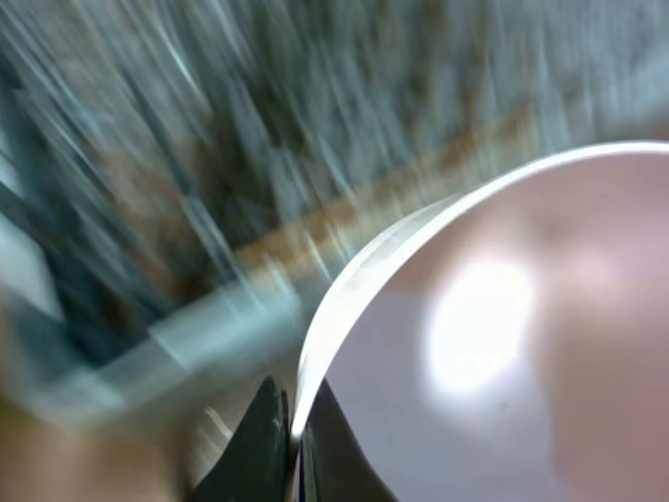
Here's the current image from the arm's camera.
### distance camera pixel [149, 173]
Around 12.8 inches.

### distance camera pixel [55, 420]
Around 10.6 inches.

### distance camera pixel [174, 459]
Around 10.5 inches.

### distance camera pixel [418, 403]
Around 5.2 inches.

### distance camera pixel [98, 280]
Around 11.6 inches.

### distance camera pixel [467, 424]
Around 5.4 inches.

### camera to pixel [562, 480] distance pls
Estimated at 5.5 inches.

